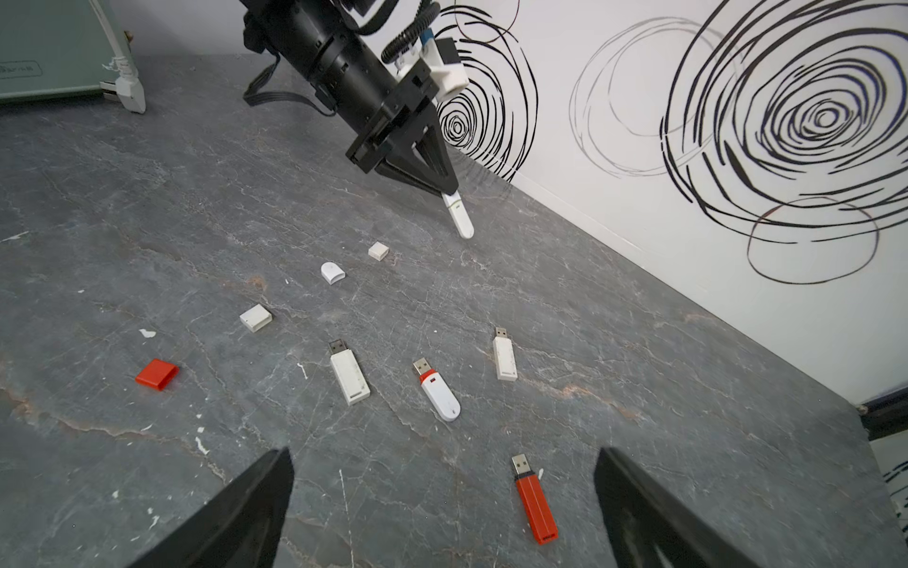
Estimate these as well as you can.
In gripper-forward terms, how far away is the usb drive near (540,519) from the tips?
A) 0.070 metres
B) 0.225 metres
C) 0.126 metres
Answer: A) 0.070 metres
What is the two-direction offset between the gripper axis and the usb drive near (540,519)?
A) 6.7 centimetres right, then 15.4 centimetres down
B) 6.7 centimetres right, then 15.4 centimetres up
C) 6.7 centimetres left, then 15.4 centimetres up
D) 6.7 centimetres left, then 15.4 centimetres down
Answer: A) 6.7 centimetres right, then 15.4 centimetres down
